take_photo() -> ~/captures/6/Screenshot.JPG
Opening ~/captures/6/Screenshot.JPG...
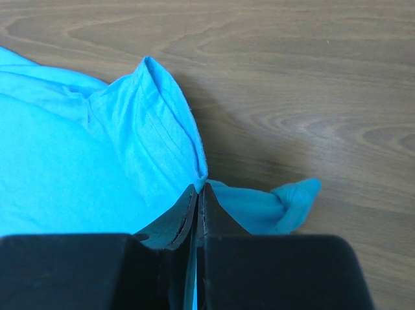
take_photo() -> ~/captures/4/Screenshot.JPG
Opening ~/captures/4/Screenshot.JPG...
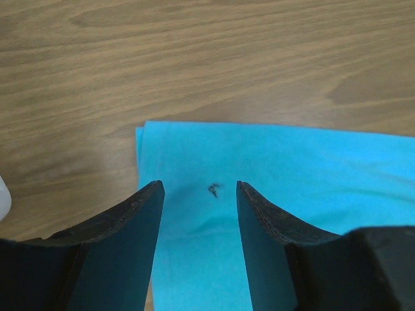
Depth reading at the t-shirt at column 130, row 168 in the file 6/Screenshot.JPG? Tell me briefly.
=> 10.3 inches or so.
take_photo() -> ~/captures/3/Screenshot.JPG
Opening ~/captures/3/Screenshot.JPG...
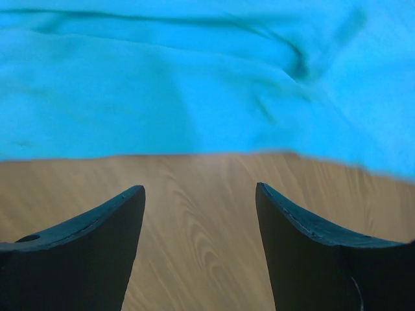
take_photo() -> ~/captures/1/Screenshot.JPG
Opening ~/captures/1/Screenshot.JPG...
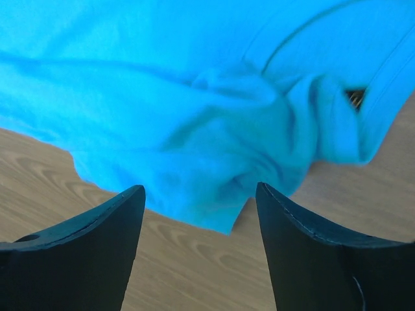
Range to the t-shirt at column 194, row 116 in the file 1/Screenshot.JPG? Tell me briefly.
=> 7.1 inches from the camera.
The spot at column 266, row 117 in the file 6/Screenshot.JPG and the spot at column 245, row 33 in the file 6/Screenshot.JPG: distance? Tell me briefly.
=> Roughly 3.3 inches in a straight line.
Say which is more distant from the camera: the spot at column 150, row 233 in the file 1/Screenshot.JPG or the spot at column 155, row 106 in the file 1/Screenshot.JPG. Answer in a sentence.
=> It's the spot at column 150, row 233 in the file 1/Screenshot.JPG.
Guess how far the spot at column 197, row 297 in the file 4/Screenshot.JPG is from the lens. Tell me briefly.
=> Looks like 8.3 inches.
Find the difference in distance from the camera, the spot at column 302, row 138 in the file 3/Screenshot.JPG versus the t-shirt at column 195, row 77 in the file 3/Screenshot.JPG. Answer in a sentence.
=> The gap is 1.4 inches.
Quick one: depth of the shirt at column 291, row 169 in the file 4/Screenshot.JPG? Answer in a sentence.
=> It's roughly 8.5 inches from the lens.
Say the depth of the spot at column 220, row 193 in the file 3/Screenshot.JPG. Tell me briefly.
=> Approximately 11.0 inches.
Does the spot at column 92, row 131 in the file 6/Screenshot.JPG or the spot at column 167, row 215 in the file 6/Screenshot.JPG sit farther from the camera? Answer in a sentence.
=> The more distant is the spot at column 92, row 131 in the file 6/Screenshot.JPG.
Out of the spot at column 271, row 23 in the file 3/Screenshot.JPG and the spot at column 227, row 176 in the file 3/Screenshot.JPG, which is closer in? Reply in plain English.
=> Should be the spot at column 271, row 23 in the file 3/Screenshot.JPG.
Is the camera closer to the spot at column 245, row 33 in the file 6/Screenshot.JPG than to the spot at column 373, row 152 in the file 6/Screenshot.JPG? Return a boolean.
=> false
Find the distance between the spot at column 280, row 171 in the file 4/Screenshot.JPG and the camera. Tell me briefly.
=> About 8.5 inches.
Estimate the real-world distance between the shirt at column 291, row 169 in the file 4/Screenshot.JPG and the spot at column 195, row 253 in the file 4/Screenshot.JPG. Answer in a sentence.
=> They're about 4.2 inches apart.
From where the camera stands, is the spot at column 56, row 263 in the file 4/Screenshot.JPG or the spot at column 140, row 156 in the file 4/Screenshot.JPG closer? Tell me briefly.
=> The spot at column 56, row 263 in the file 4/Screenshot.JPG.
